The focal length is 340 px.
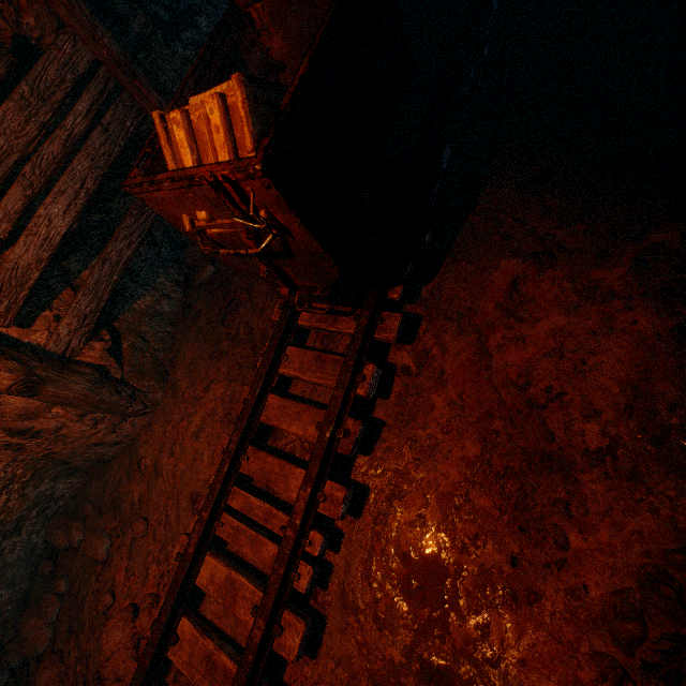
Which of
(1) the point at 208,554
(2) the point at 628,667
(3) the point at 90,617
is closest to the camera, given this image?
(2) the point at 628,667

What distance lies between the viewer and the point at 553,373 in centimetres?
211

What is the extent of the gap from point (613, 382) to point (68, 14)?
4.53m

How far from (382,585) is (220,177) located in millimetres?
2350

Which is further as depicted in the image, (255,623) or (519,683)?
(255,623)

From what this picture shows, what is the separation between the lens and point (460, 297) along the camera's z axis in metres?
2.60

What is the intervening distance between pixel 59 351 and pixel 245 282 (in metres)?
1.76

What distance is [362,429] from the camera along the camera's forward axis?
2299 millimetres

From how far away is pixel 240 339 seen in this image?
353cm

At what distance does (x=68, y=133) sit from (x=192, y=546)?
341 cm

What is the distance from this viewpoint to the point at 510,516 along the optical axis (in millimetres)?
1934

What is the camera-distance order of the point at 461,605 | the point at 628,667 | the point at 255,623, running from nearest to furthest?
the point at 628,667 → the point at 461,605 → the point at 255,623

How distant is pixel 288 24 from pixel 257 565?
11.9 feet

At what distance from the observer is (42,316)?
9.96 ft

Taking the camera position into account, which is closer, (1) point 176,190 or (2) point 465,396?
(1) point 176,190

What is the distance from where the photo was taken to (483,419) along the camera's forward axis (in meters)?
2.21

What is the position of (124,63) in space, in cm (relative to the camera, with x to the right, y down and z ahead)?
(-181, -232, 285)

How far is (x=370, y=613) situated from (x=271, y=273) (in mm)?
2116

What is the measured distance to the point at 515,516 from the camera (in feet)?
6.32

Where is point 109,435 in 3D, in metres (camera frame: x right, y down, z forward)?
(-2.28, 0.91, 3.35)

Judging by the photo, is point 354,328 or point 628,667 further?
point 354,328

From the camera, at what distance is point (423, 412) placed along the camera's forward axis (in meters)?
2.44

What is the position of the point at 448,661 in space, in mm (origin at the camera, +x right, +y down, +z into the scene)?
(550, 1661, 1787)
